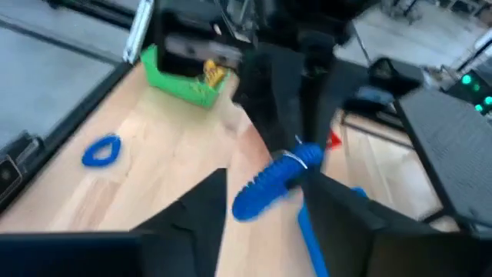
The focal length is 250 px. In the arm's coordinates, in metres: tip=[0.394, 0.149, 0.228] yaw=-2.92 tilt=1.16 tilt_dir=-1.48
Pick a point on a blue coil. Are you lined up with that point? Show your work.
Blue coil: at (265, 188)
Spot straight below the gripper: (266, 183)
Gap right in the picture ≈ -0.001 m
Gap up in the picture ≈ -0.003 m
Picture right, in the arm's axes = (cos(yaw), sin(yaw)) = (cos(-2.92), sin(-2.92)) = (-0.976, -0.220)
Picture up, in the arm's axes = (-sin(yaw), cos(yaw)) = (0.220, -0.976)
Move = gap right × picture right + gap up × picture up = -0.001 × (-0.976, -0.220) + (-0.003) × (0.220, -0.976) = (0.000, 0.003) m
Goal = tip + move = (0.394, 0.149) + (0.000, 0.003) = (0.394, 0.152) m
Distance to move = √(0.000² + 0.003²) = 0.003 m
Lined up (within 0.02 m)? 0.003 < 0.02, so yes
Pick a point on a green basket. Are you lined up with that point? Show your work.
Green basket: at (183, 87)
Spot straight below the gripper: (266, 183)
Gap right in the picture ≈ -0.070 m
Gap up in the picture ≈ 0.327 m
Picture right, in the arm's axes = (cos(yaw), sin(yaw)) = (cos(-2.92), sin(-2.92)) = (-0.976, -0.220)
Picture up, in the arm's axes = (-sin(yaw), cos(yaw)) = (0.220, -0.976)
Move = gap right × picture right + gap up × picture up = -0.070 × (-0.976, -0.220) + 0.327 × (0.220, -0.976) = (0.140, -0.304) m
Goal = tip + move = (0.394, 0.149) + (0.140, -0.304) = (0.534, -0.155) m
Distance to move = √(0.140² + (-0.304)²) = 0.335 m
Lined up (within 0.02 m)? 0.335 ≥ 0.02, so no
